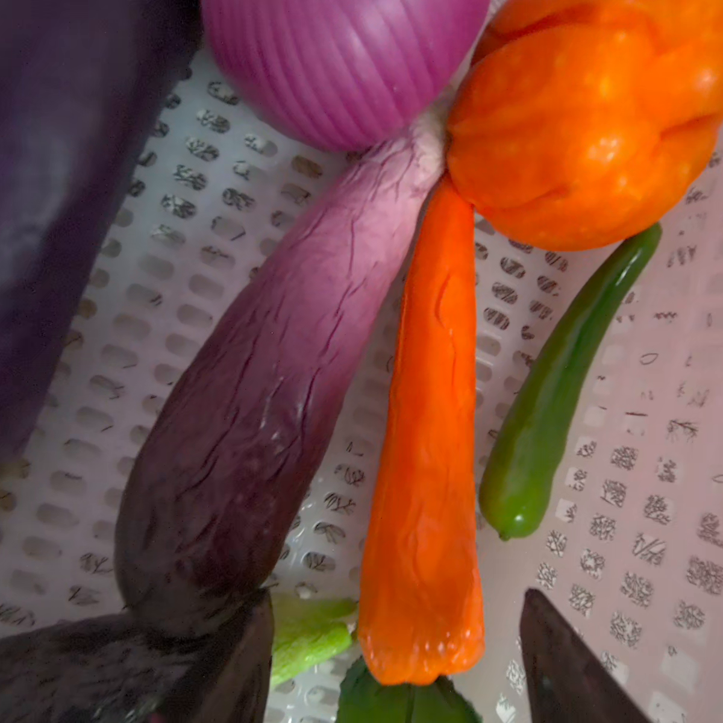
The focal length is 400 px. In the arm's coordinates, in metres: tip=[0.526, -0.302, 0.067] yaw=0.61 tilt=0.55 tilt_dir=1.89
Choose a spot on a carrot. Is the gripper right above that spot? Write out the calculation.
Carrot: pixel (423, 616)
Spot straight below the gripper: (392, 596)
Offset right in the picture ≈ 0.008 m
Offset up in the picture ≈ -0.004 m
Picture right, in the arm's axes = (cos(yaw), sin(yaw)) = (cos(0.61), sin(0.61)) = (0.820, 0.573)
Picture up, in the arm's axes = (-sin(yaw), cos(yaw)) = (-0.573, 0.820)
Move = offset right × picture right + offset up × picture up = 0.008 × (0.820, 0.573) + (-0.004) × (-0.573, 0.820) = (0.009, 0.001) m
Target = tip + move = (0.526, -0.302) + (0.009, 0.001) = (0.535, -0.301) m
Length of the move = √(0.009² + 0.001²) = 0.009 m
Lined up (within 0.02 m)? 0.009 < 0.02, so yes
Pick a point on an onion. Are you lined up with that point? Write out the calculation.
Onion: pixel (338, 68)
Spot straight below the gripper: (392, 596)
Offset right in the picture ≈ -0.014 m
Offset up in the picture ≈ 0.111 m
Picture right, in the arm's axes = (cos(yaw), sin(yaw)) = (cos(0.61), sin(0.61)) = (0.820, 0.573)
Picture up, in the arm's axes = (-sin(yaw), cos(yaw)) = (-0.573, 0.820)
Move = offset right × picture right + offset up × picture up = -0.014 × (0.820, 0.573) + 0.111 × (-0.573, 0.820) = (-0.075, 0.083) m
Target = tip + move = (0.526, -0.302) + (-0.075, 0.083) = (0.451, -0.219) m
Length of the move = √((-0.075)² + 0.083²) = 0.112 m
Lined up (within 0.02 m)? 0.112 ≥ 0.02, so no
